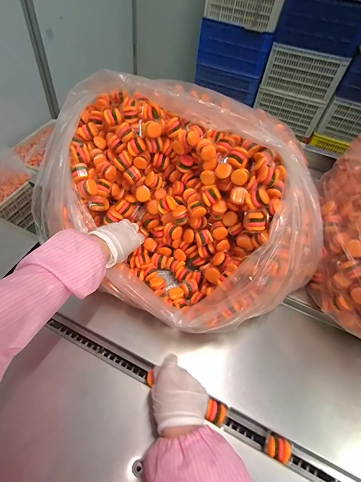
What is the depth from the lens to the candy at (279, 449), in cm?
42.3
